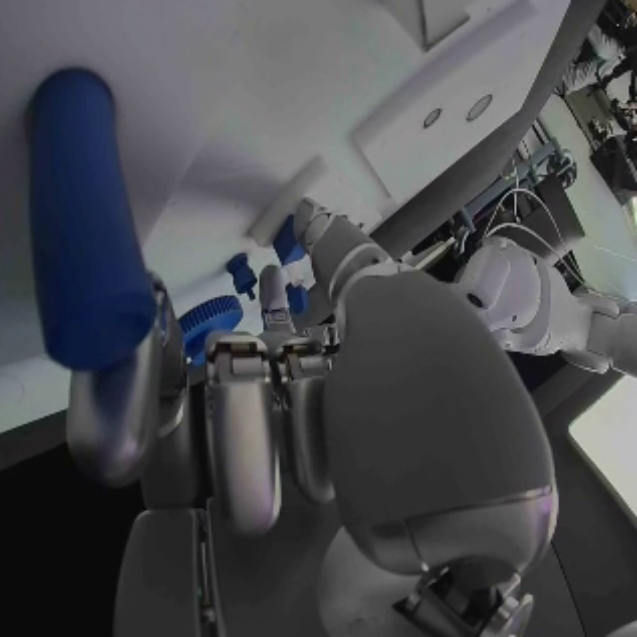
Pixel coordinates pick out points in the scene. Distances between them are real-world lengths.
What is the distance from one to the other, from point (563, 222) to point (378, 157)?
146.7 cm

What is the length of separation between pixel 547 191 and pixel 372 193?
57.66 inches

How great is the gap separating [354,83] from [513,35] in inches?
3.59

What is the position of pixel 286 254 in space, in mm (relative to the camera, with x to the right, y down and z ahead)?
(-17, -26, 136)

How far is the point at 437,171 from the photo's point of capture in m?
0.214

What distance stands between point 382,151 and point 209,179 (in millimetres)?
88

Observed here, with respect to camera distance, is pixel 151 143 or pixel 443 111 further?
pixel 443 111

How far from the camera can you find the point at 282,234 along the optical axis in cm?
13.4

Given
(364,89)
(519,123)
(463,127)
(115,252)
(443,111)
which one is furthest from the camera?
(519,123)

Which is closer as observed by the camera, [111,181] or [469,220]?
[111,181]

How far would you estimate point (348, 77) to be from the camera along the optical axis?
82 mm

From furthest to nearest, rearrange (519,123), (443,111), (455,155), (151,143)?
(519,123)
(455,155)
(443,111)
(151,143)

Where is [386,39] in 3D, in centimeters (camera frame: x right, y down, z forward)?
(2.2, -7.9, 7.3)

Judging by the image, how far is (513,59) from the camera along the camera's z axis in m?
0.102

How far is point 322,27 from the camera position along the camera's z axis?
0.194 ft

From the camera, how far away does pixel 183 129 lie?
58mm

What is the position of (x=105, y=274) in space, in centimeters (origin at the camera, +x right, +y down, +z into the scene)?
(-2.5, -0.4, 2.6)

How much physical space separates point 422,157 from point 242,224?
12.9cm

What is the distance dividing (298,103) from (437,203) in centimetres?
35.4

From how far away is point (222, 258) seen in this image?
0.466ft

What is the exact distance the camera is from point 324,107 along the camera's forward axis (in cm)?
9.0

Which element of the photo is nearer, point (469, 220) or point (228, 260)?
point (228, 260)

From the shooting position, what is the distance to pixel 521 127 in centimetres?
26.9
